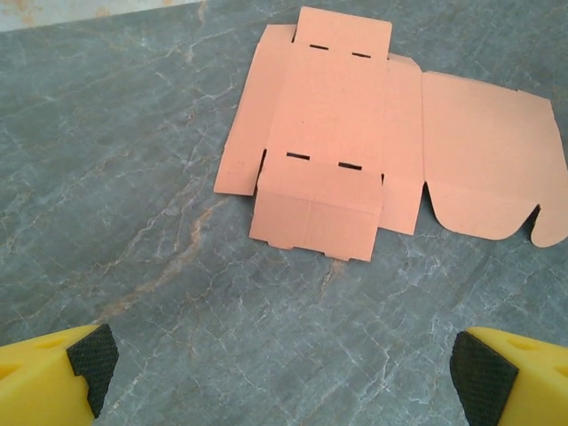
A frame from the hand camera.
The camera sees point 488,88 at a depth of 37 cm.
The camera sees point 195,393 at a depth of 22 cm.
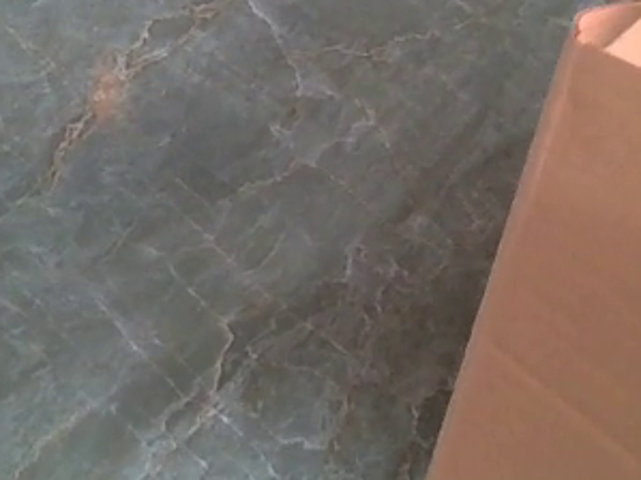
The camera sees point 393,352 at a depth of 24 cm.
The camera sees point 239,474 at a depth of 21 cm.
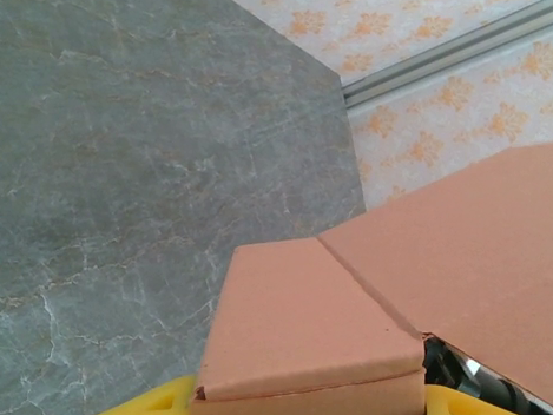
The camera sees point 313,80 at a depth of 67 cm.
The camera sees point 184,349 at a depth of 36 cm.
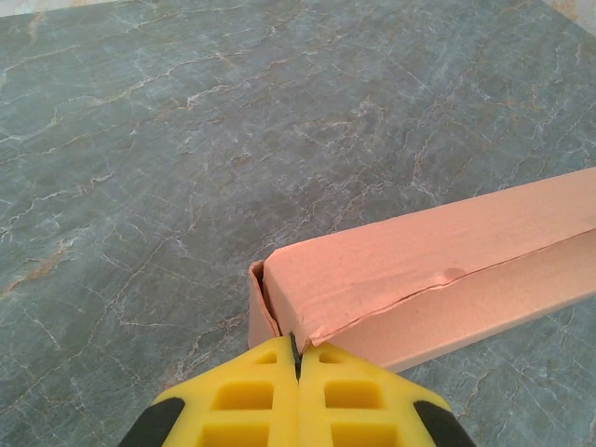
The camera sees point 233,179 at a depth of 25 cm.
The camera sees point 225,236 at a depth of 23 cm.
